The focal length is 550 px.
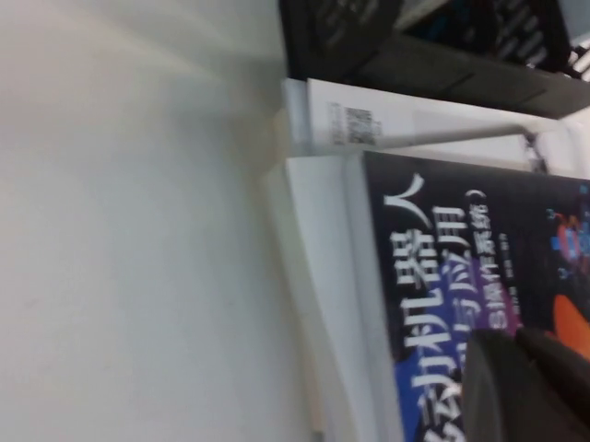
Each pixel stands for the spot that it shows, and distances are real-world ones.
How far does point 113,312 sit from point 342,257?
0.117m

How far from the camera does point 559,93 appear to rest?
1.354ft

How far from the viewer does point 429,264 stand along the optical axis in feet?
0.951

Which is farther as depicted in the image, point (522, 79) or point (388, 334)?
point (522, 79)

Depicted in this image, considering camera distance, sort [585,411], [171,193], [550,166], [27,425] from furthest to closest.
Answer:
[550,166] > [171,193] > [27,425] > [585,411]

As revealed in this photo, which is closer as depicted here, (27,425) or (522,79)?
(27,425)

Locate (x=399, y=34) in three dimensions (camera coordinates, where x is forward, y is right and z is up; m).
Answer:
(0.299, 0.058, 0.104)

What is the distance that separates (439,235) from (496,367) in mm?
212

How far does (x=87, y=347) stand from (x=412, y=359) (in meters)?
0.155

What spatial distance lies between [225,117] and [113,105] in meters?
0.070

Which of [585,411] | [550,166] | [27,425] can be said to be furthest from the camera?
[550,166]

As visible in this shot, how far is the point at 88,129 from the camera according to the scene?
0.302 meters

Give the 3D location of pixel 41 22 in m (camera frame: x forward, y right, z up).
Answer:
(0.308, -0.137, 0.113)

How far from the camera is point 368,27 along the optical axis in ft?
1.019

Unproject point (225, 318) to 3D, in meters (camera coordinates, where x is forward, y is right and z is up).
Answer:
(0.309, -0.037, -0.050)

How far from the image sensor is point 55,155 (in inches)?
11.33

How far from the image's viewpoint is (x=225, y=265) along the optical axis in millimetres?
319

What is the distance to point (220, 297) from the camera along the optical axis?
31.1cm

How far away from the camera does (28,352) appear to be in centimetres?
25.1

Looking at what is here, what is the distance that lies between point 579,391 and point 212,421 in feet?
0.754

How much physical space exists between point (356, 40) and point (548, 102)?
0.192m

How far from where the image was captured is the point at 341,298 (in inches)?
10.85
